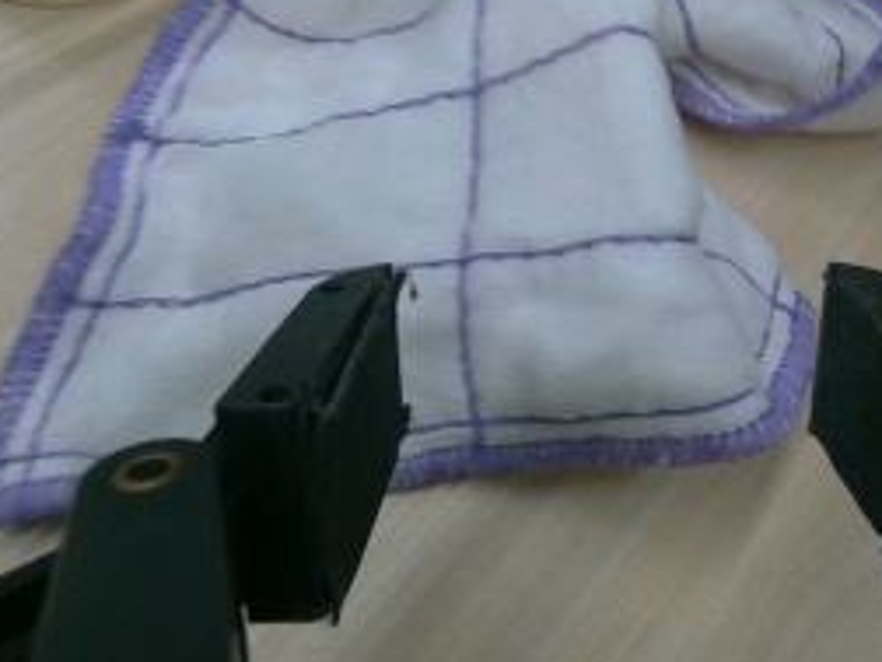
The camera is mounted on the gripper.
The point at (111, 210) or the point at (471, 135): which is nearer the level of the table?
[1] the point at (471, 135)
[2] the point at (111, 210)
2
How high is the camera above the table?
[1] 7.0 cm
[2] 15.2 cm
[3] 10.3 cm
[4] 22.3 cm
2
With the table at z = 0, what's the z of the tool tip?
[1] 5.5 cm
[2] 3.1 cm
1
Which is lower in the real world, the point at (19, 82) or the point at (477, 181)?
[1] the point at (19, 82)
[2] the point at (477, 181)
1
